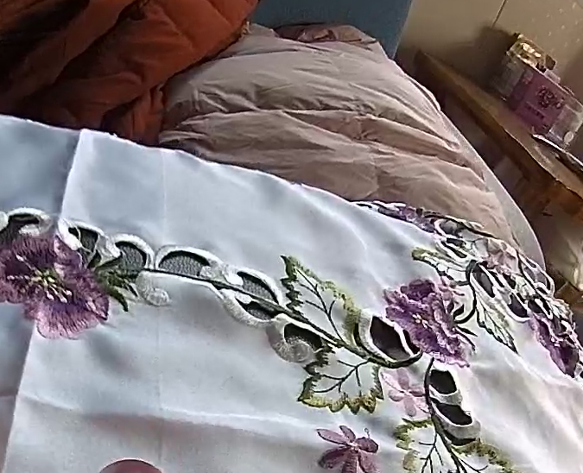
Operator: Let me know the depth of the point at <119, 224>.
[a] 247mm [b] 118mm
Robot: a
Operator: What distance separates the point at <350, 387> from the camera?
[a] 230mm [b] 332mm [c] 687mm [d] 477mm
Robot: a
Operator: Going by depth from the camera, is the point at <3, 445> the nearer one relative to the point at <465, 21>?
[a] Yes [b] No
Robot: a
